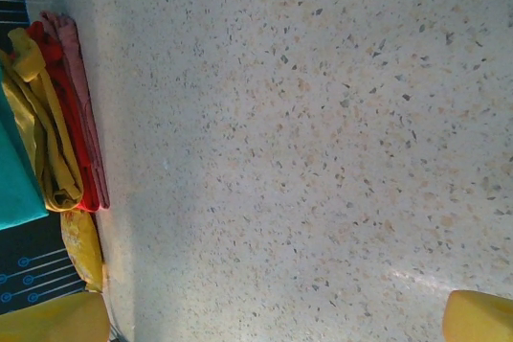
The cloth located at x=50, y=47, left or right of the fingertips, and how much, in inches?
Left by 9.6 inches
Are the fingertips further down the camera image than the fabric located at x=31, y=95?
Yes
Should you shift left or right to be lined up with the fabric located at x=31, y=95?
Left
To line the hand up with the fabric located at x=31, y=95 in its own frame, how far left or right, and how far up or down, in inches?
Left by 10.4 inches and down by 1.3 inches
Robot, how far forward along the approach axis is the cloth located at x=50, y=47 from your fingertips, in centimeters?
~35.5 centimeters
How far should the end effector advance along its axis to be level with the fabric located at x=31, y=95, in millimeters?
~331 millimeters
